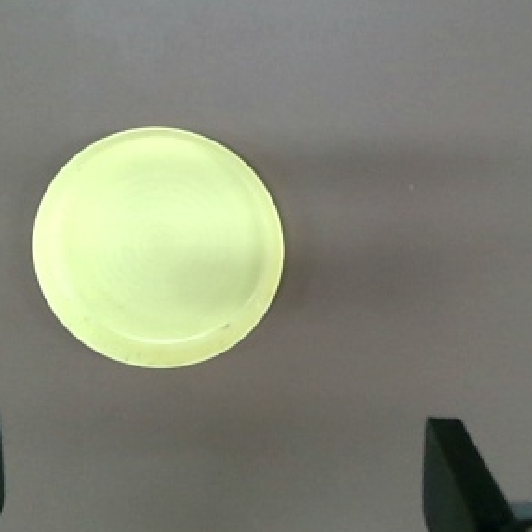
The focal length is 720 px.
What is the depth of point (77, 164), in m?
0.528
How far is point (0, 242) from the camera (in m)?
0.549
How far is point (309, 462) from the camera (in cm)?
58.6
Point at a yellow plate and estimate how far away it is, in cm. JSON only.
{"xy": [155, 248], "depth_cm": 55.0}
